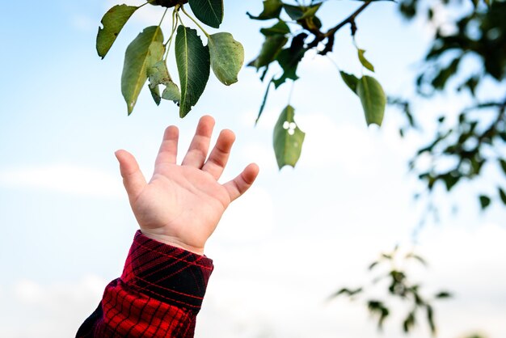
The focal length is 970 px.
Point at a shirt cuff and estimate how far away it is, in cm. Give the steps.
Position in the image: (166, 272)
Opposite edges: (128, 256), (205, 288)
Size in the image = sqrt((205 - 128)^2 + (288 - 256)^2) = 83 px
True size ≈ 8.1 cm
Depth = focal length * true size / size in the image = 970 * 8.1 / 83 = 94.7 cm
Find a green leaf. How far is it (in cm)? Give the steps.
Position in the image: (191, 67)
Opposite edges: (185, 116), (190, 28)
Size in the image = sqrt((190 - 185)^2 + (116 - 28)^2) = 88 px
True size ≈ 6.1 cm
Depth = focal length * true size / size in the image = 970 * 6.1 / 88 = 67.2 cm
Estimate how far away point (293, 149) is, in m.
0.763
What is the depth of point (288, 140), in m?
0.767
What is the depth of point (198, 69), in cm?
68.3
